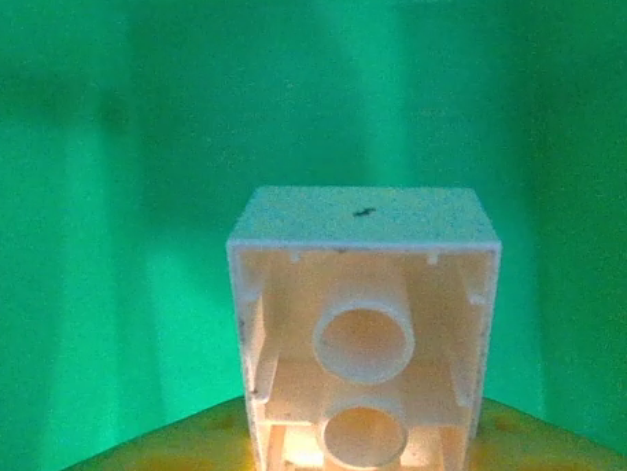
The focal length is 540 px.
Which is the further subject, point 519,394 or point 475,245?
point 519,394

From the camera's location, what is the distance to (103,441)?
11.6 cm

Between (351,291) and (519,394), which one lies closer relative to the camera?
(351,291)

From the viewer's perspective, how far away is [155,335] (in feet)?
0.45

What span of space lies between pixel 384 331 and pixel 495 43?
87 mm

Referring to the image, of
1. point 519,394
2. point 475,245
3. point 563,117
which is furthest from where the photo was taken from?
point 519,394

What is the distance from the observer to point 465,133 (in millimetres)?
130

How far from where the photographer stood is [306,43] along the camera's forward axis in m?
0.13

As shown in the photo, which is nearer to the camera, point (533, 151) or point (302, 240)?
point (302, 240)

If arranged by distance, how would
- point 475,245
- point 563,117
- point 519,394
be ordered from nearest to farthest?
point 475,245 → point 563,117 → point 519,394

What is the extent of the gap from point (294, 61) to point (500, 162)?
0.06m

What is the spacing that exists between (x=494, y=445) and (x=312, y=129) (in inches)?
3.37

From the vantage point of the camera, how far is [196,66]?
0.13 meters

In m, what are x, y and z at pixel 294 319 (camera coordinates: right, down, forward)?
(-0.002, 0.011, 0.073)

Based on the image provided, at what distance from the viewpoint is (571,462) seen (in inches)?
2.61

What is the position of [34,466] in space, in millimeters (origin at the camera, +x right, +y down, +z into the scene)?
(-47, 39, 95)

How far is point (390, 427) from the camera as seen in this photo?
0.08m

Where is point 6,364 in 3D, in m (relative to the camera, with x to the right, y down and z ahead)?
(-0.049, 0.021, 0.090)

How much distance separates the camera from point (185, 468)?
0.07m

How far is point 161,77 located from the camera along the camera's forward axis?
130 mm

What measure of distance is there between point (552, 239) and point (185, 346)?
0.09m

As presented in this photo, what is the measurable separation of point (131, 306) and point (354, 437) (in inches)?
2.87

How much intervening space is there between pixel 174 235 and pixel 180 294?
0.01m
